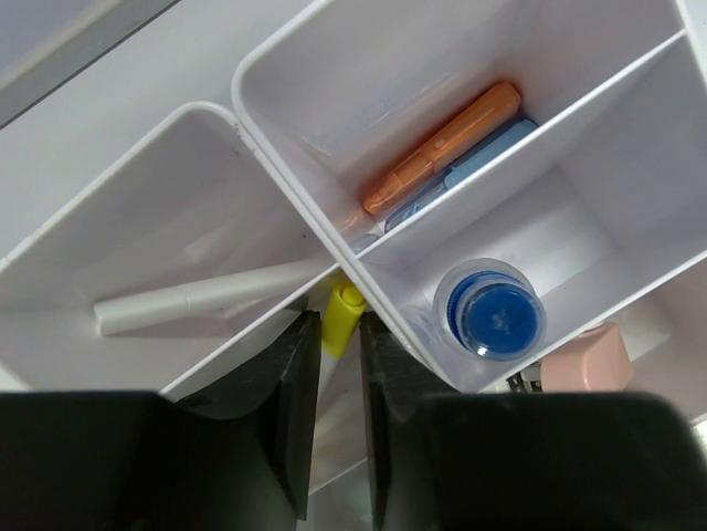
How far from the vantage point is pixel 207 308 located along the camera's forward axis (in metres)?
0.168

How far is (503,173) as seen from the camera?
0.125 meters

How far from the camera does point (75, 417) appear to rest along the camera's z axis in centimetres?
3.4

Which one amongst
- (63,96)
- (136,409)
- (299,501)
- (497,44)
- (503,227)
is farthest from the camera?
(63,96)

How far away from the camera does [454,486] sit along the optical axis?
0.030 meters

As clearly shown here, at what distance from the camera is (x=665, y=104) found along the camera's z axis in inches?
4.51

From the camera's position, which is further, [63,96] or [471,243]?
[63,96]

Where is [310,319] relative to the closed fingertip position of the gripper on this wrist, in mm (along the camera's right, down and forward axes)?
(-8, -2, -18)

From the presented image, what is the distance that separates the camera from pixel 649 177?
0.463ft

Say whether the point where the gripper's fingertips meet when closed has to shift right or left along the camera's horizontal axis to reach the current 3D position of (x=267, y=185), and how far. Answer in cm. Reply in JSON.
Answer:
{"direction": "left", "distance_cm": 2.4}

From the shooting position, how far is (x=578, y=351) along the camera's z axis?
0.147 metres

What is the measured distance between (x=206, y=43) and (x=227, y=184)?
0.548 ft

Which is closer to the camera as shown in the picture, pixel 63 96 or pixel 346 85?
pixel 346 85

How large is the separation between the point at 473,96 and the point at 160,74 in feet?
0.605

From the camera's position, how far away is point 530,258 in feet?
0.674

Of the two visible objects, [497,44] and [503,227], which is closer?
[497,44]

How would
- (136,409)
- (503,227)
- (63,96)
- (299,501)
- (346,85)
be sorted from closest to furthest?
(136,409)
(299,501)
(346,85)
(503,227)
(63,96)

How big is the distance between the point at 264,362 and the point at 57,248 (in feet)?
0.212

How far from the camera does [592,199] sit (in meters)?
0.191

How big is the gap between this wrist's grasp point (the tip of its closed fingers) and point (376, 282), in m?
0.038

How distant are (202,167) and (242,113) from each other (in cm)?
2.4

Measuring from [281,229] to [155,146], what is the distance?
0.306ft

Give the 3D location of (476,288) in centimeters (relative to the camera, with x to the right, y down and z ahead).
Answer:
(2.5, 0.3, 9.1)

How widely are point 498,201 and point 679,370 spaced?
9.6cm

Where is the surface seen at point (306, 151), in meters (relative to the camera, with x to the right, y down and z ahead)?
(-0.016, -0.039, 0.141)

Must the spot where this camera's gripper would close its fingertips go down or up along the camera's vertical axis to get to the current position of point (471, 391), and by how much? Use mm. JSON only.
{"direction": "down", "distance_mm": 19}

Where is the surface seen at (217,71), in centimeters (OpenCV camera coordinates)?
(-8.0, -11.5, 24.7)
